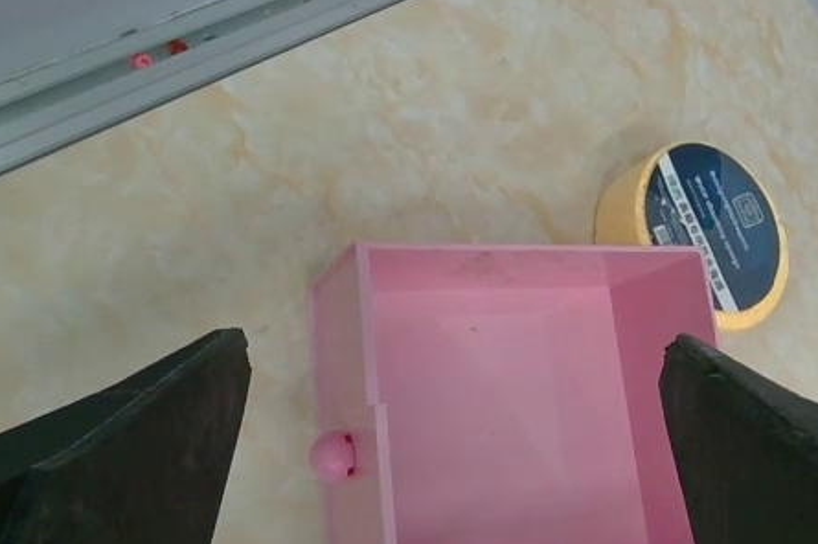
Quick one: lateral offset from the jaws to the pink box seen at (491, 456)?
Answer:
right 2.0 centimeters
The pink box: still ahead of the fingertips after they advance 4.3 centimeters in the direction they face?
(A) Yes
(B) No
Answer:
A
